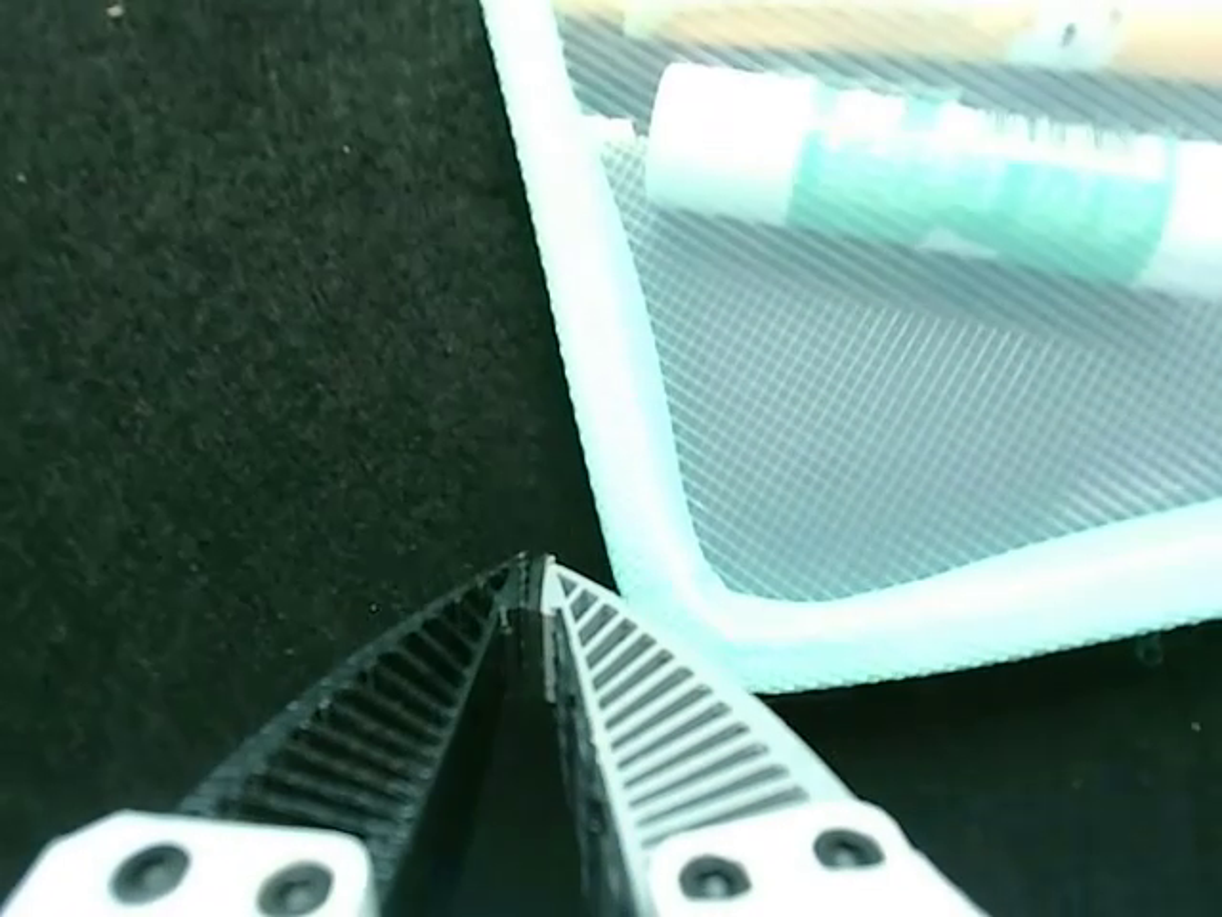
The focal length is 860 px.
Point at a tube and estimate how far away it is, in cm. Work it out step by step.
Location: (917, 172)
Opposite edges: (929, 247), (953, 100)
Span in the image = √((953 − 929)² + (247 − 100)²) = 149 px
True span ≈ 2.4 cm
Depth = focal length × true span / span in the image = 860 × 2.4 / 149 = 13.9 cm
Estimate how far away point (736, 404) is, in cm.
16.1
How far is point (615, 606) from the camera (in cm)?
12.3
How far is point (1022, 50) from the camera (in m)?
0.146
